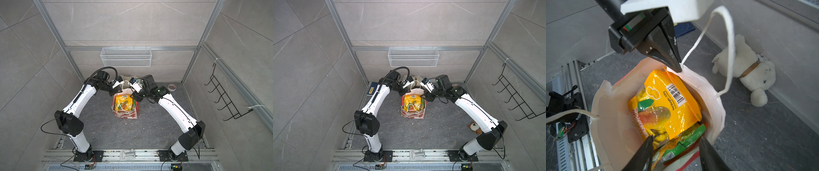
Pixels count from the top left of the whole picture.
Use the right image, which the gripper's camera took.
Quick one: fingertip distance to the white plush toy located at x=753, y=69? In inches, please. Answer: Approximately 16.5 inches
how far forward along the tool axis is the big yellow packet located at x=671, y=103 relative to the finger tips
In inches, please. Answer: Approximately 3.6 inches
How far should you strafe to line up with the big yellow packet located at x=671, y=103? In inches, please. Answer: 0.3 inches to the left
